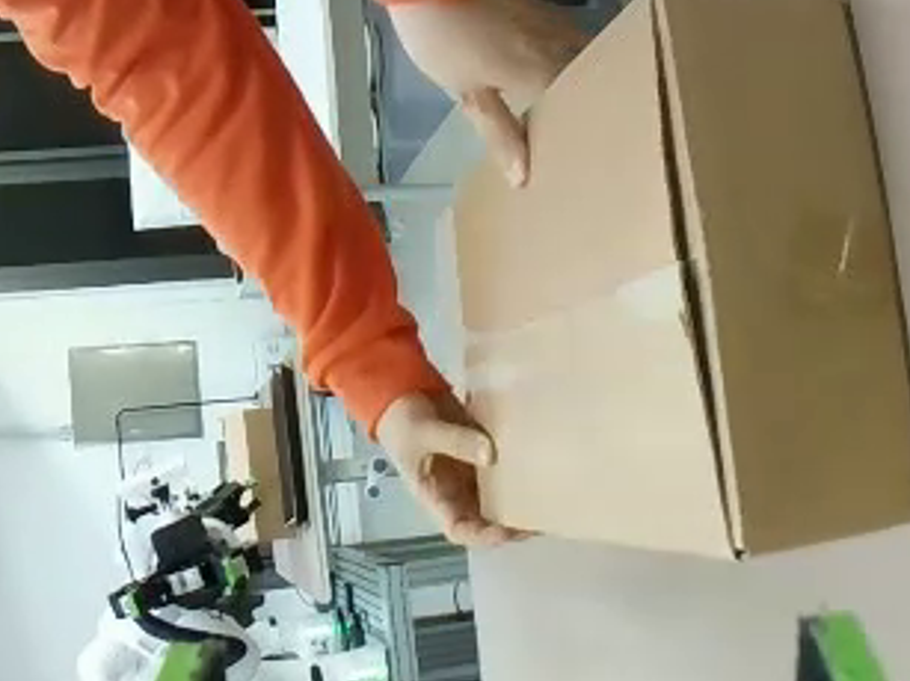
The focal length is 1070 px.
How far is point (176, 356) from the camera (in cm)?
539.9
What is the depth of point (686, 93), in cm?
43.0
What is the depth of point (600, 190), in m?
0.492
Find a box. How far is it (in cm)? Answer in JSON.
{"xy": [683, 318], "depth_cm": 42.8}
